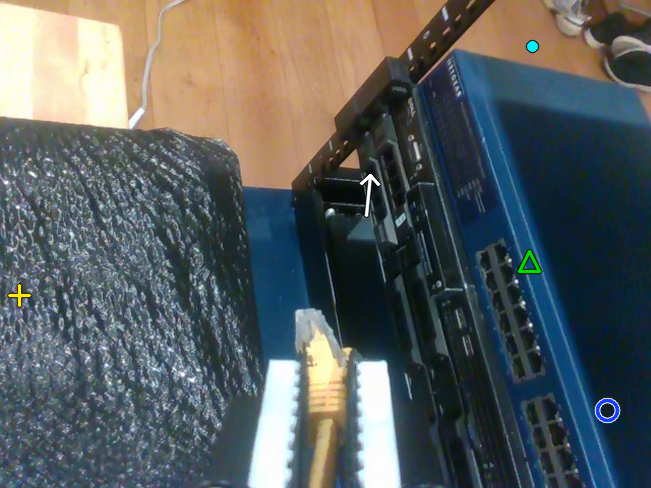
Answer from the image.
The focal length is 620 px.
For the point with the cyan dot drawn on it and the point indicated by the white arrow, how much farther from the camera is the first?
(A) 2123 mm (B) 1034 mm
A
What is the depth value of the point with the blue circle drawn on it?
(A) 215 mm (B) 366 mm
B
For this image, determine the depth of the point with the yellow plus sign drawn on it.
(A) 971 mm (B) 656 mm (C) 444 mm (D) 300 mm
C
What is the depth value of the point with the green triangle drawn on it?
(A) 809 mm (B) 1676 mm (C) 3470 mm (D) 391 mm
D
